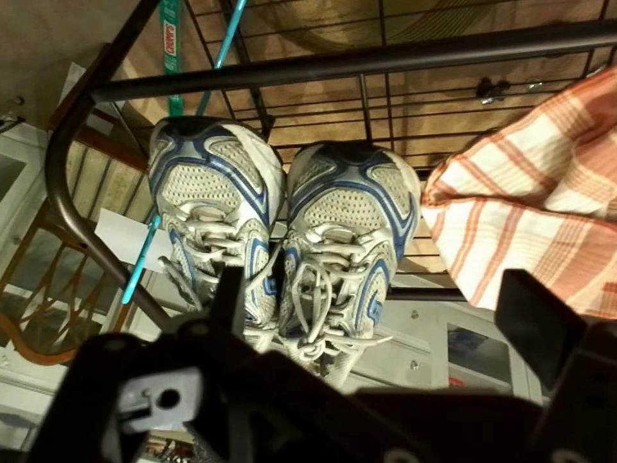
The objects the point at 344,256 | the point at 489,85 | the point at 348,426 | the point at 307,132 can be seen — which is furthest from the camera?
the point at 307,132

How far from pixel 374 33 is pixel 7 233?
1.795 m

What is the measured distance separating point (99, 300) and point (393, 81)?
153.1 cm

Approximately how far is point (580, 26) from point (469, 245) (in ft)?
0.619

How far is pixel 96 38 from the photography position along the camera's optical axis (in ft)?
5.228

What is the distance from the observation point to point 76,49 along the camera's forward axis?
5.389 ft

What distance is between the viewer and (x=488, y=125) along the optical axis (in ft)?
2.218

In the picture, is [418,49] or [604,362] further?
[418,49]

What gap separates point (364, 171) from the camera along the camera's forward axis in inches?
12.14

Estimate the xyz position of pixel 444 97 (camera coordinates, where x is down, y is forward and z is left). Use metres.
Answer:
(-0.182, 0.652, -0.183)

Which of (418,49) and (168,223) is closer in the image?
(418,49)

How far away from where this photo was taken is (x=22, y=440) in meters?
1.772

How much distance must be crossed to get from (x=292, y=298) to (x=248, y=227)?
0.070 metres

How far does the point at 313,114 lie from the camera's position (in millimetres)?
702

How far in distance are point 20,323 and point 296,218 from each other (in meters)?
1.645

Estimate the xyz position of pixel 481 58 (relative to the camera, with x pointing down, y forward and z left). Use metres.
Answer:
(-0.099, 0.276, -0.098)

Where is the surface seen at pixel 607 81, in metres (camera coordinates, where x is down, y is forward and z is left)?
(-0.087, 0.285, -0.173)

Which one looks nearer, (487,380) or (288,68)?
(288,68)

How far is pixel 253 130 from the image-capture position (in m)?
0.324

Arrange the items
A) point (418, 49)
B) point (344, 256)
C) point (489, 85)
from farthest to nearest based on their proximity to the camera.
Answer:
1. point (489, 85)
2. point (344, 256)
3. point (418, 49)

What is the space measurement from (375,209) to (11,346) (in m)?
1.710

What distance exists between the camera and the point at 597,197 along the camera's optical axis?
34.2 cm

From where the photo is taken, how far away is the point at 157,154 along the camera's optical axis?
0.315 meters
